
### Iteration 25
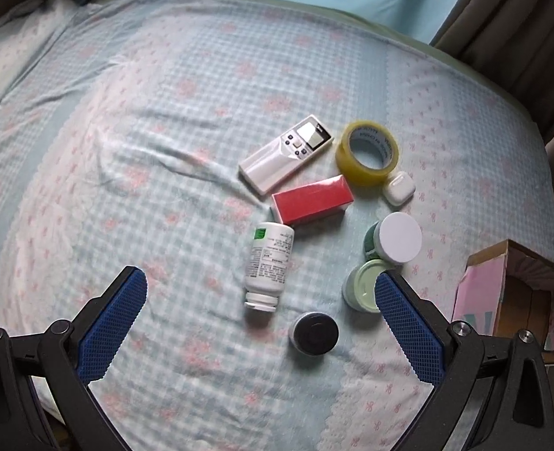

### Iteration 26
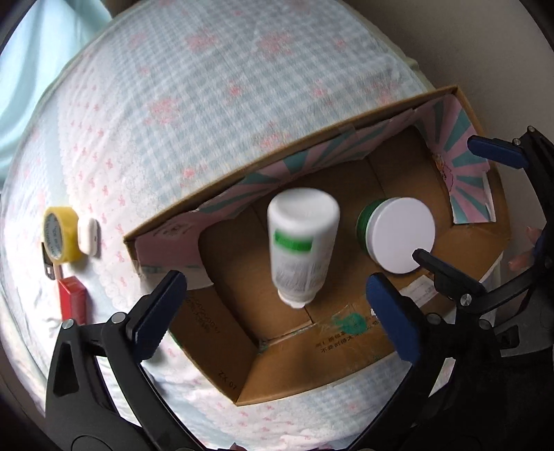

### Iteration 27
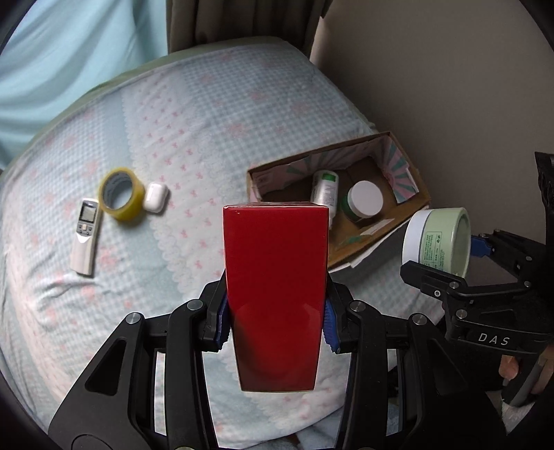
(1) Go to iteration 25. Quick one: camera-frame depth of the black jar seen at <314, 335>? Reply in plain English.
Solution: 29.8 centimetres.
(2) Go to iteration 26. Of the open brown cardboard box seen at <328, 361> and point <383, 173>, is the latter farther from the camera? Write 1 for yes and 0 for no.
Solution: 1
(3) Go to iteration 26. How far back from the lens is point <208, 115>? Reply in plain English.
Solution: Its depth is about 22.3 centimetres.
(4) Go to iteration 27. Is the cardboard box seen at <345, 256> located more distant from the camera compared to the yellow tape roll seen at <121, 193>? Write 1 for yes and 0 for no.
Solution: 0
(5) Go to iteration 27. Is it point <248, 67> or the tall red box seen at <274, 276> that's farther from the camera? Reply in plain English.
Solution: It's point <248, 67>.
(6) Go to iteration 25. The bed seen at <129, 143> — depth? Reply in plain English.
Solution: Maybe 39.1 centimetres.
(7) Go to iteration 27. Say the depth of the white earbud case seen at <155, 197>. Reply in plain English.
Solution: It's about 34.9 centimetres away.
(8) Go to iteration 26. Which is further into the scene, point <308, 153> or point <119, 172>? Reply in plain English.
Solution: The farther one is point <119, 172>.
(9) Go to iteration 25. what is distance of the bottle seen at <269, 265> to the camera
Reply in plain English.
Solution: That's 31.6 centimetres.
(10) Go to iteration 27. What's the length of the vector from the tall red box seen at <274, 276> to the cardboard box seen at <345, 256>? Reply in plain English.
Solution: I get 23.1 centimetres.
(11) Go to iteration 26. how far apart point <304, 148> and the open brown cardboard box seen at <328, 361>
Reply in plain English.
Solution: That's roughly 16.8 centimetres.
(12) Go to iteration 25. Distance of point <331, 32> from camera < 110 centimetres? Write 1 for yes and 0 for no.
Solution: 1
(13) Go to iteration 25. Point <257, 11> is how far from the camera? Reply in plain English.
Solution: Its depth is about 50.4 centimetres.
